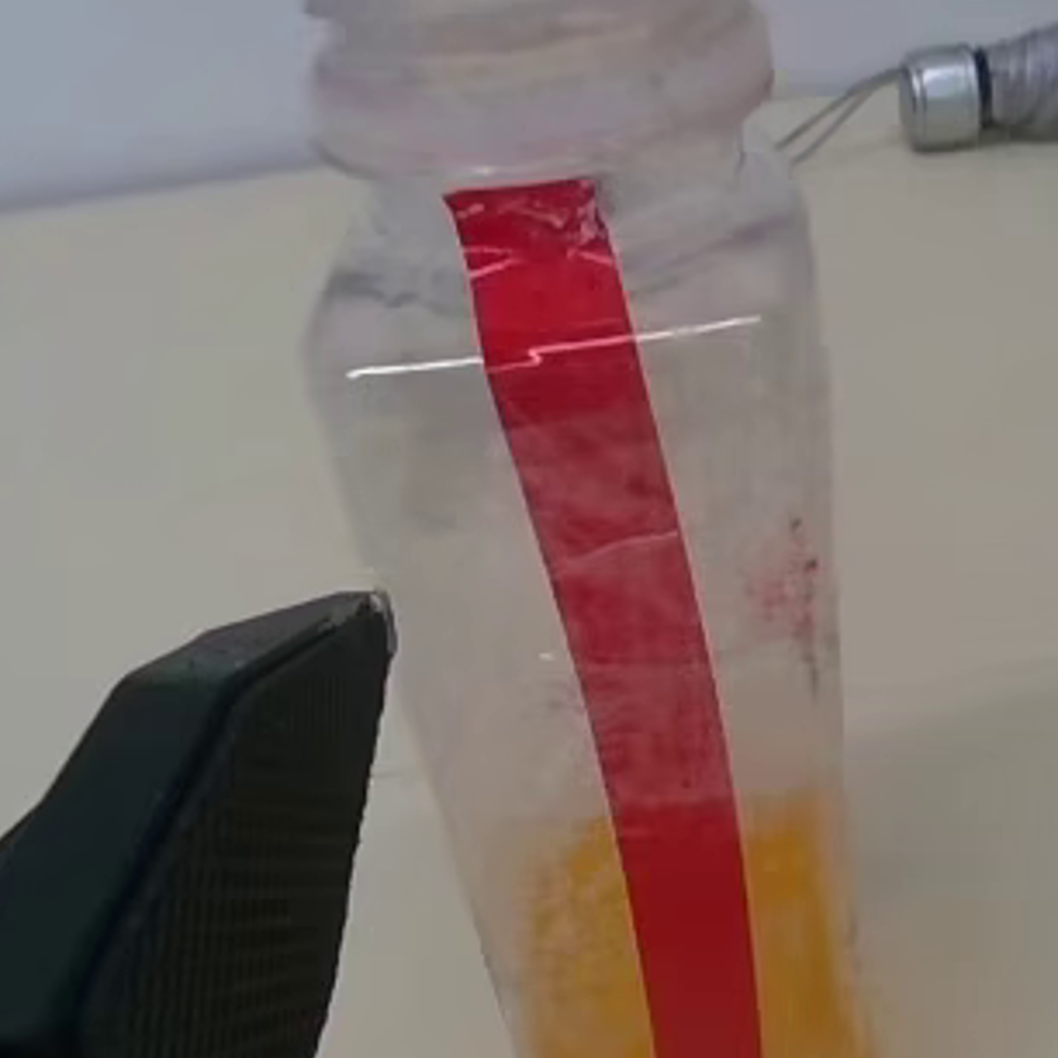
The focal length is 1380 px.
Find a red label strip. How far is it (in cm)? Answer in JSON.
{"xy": [551, 312], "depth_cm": 11.9}
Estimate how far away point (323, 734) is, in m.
0.09
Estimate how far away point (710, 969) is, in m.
0.15
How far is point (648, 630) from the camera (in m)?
0.13
